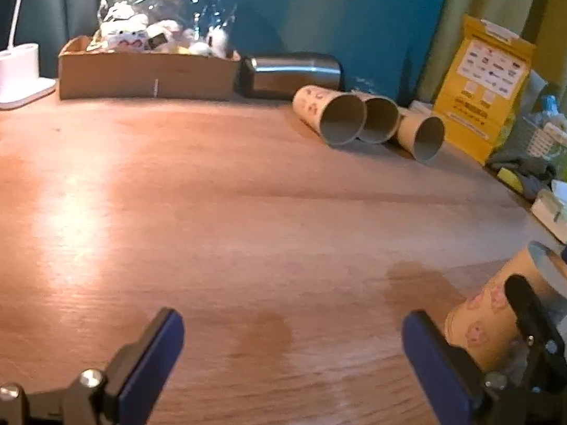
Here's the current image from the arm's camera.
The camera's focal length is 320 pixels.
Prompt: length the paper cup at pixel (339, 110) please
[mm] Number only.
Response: 97

